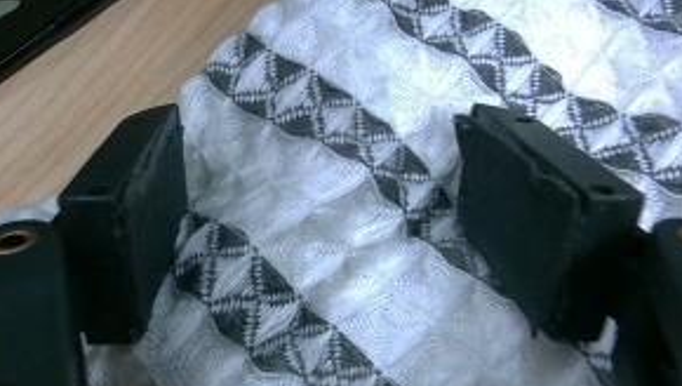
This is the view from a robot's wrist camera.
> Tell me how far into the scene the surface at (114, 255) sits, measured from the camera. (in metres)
0.067 metres
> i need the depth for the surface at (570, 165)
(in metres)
0.079 metres
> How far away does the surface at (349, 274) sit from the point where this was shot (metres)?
0.092 metres
